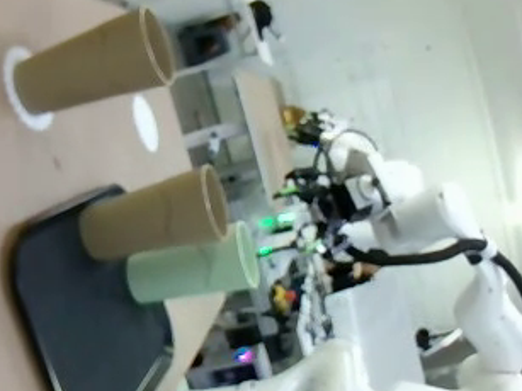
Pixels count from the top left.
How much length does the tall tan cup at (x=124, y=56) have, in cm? Around 17.1 centimetres, longest side.
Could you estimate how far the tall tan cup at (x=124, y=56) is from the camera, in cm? The tall tan cup at (x=124, y=56) sits about 59.0 centimetres away.
